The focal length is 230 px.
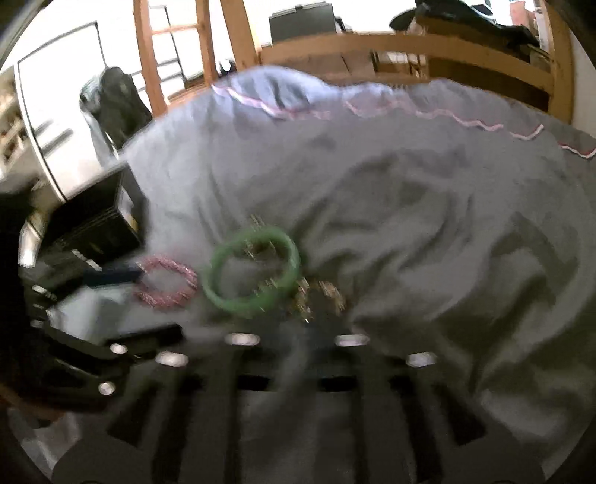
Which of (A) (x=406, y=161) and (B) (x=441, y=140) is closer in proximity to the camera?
(A) (x=406, y=161)

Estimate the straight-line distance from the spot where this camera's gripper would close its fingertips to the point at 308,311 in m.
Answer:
0.008

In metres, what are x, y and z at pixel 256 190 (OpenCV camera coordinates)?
(-0.042, -0.052, 0.226)

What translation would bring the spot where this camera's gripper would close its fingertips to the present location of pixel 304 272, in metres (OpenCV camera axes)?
(0.003, -0.016, 0.024)

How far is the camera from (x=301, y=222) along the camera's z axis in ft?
0.591

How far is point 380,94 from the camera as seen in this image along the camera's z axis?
36.3 cm

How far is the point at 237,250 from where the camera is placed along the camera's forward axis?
0.186 meters

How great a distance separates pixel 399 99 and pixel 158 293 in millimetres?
432

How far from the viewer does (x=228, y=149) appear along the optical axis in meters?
0.301

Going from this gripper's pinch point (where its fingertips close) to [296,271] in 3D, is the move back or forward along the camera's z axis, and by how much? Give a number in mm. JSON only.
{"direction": "forward", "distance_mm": 23}

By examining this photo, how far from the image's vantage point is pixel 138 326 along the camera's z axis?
14.4 centimetres

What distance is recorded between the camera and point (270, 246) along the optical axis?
7.07 inches

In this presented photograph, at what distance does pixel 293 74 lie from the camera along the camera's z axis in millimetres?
425

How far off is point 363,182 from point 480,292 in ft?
0.402

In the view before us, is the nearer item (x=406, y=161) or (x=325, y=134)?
(x=406, y=161)

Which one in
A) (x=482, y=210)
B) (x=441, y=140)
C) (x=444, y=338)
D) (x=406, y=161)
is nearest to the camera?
(x=444, y=338)

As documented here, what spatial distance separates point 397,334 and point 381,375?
41mm

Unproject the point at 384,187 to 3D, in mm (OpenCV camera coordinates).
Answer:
(68, -42, 169)

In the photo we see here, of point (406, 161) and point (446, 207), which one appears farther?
point (406, 161)

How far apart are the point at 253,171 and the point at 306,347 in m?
0.199

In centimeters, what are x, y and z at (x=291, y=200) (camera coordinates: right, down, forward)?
(-0.6, -3.6, 20.0)

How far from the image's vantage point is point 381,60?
3.863ft

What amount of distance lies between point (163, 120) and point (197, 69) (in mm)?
2278

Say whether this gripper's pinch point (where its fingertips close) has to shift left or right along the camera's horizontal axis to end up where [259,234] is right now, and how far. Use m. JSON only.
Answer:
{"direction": "left", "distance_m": 0.032}

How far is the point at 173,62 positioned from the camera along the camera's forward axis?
1680 millimetres

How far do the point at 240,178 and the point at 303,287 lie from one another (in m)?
0.158

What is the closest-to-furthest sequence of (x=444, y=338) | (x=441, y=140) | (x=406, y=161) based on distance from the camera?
(x=444, y=338) → (x=406, y=161) → (x=441, y=140)
